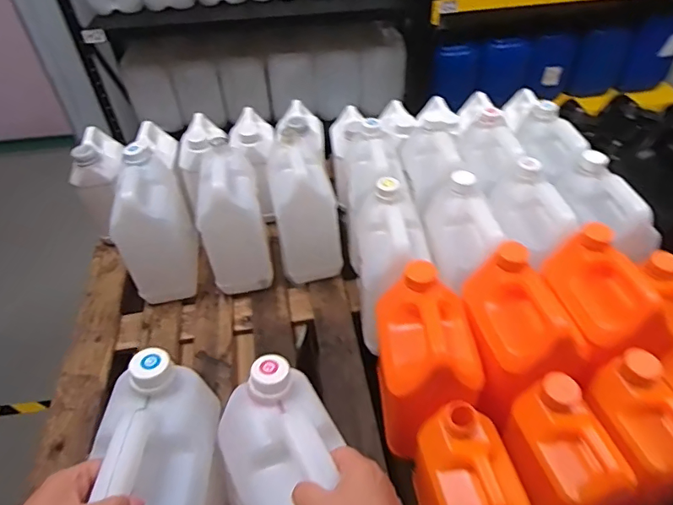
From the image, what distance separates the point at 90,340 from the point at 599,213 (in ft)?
3.376

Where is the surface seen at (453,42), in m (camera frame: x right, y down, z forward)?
(0.577, -1.030, 2.403)

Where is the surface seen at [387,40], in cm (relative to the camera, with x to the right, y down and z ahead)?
(25.6, -106.6, 246.6)

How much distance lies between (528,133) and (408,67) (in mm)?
1617

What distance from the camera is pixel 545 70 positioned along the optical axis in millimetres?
2570

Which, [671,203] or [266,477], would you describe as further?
[671,203]

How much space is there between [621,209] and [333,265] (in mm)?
559

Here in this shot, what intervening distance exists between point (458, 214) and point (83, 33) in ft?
6.545

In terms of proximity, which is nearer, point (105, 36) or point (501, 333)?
point (501, 333)

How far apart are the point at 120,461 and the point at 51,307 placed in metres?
1.929

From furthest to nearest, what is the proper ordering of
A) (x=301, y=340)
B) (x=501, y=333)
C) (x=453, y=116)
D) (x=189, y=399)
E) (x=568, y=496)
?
1. (x=453, y=116)
2. (x=301, y=340)
3. (x=501, y=333)
4. (x=568, y=496)
5. (x=189, y=399)

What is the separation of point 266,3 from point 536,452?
2249 millimetres

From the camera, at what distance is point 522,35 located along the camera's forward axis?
2.424 m

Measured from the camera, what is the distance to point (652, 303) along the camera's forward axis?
661mm

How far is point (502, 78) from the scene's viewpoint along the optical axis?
254.3 centimetres

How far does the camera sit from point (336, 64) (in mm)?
2510

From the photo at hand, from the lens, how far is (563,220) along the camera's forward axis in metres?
0.819

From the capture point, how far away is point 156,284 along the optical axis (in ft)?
3.522

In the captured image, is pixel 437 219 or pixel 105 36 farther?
pixel 105 36

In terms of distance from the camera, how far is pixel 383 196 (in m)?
0.868

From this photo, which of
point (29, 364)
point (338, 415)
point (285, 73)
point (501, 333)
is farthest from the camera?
point (285, 73)

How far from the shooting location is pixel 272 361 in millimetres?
507

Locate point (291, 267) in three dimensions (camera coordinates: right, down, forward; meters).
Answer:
(-0.097, 0.032, 1.060)
